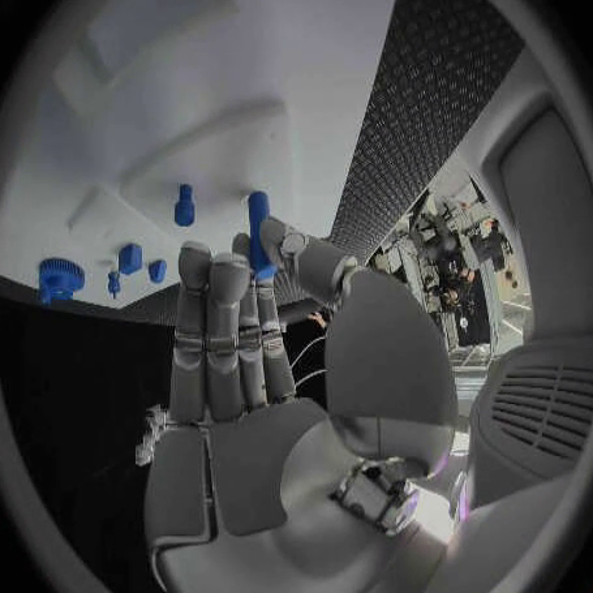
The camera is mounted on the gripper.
depth to the point at (310, 197) (inches): 5.9
the point at (443, 228) observed depth (inches): 65.0
the point at (151, 241) distance from lens (inches): 4.9
line length the point at (356, 112) to the point at (443, 228) (inches): 96.8
nearest pick (the point at (359, 129), the point at (342, 188)): point at (359, 129)
the point at (233, 159) z distance from camera (inches): 3.5
